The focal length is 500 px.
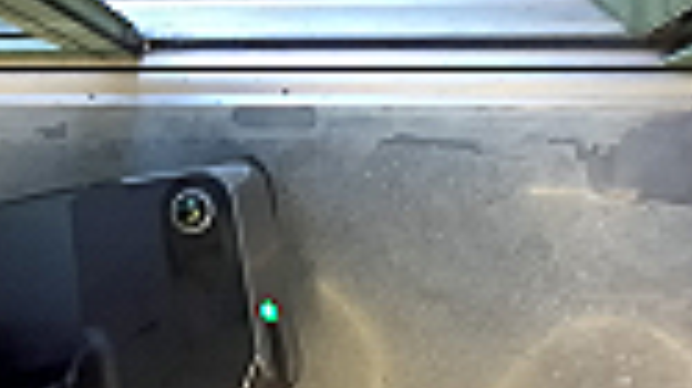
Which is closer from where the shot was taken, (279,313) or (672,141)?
(279,313)

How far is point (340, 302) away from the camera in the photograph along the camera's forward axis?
895 mm

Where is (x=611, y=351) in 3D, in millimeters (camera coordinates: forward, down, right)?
(867, 274, 460)

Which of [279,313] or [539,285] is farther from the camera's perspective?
[539,285]

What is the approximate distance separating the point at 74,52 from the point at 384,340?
0.792 metres

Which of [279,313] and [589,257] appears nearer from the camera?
[279,313]

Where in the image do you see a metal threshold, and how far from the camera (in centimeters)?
(434, 85), 90.6 centimeters

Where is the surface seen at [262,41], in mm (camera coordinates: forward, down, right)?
(929, -282, -154)

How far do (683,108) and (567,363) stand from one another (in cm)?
49.1

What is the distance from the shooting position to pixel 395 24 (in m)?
0.900

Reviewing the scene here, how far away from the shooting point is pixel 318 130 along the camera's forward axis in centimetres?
91.6

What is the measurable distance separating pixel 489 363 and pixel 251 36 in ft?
2.377

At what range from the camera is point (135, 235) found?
2.126ft

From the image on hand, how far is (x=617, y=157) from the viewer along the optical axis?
0.887 m

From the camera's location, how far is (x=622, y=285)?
87.2 centimetres

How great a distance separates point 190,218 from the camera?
0.636m

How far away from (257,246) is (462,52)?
0.507 meters

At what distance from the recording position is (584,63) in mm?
878
